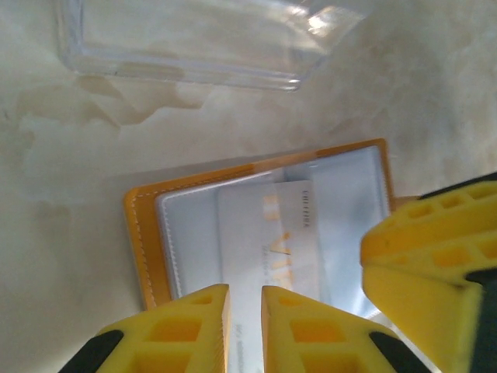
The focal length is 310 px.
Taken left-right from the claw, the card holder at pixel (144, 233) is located 3.8 centimeters left.
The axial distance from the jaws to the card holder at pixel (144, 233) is 2.5 centimeters.
